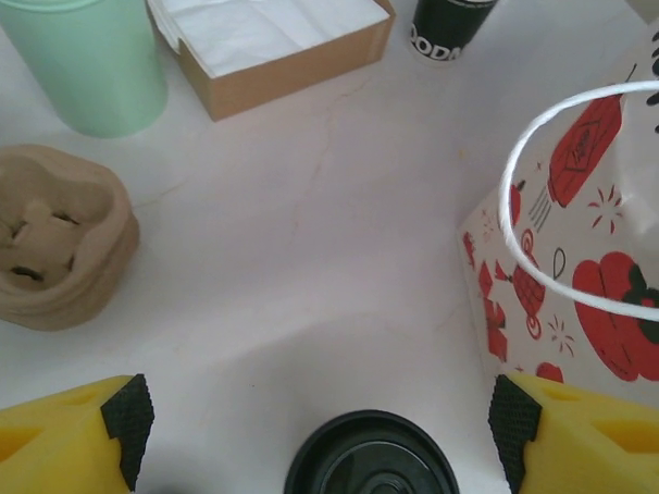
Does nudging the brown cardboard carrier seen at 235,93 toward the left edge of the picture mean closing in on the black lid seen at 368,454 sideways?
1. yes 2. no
2.
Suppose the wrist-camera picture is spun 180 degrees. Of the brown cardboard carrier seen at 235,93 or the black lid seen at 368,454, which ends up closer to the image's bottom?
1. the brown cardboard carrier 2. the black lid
1.
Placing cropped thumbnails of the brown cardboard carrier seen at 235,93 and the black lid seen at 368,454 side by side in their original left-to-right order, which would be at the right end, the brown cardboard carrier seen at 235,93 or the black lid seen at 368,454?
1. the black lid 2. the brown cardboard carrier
1.
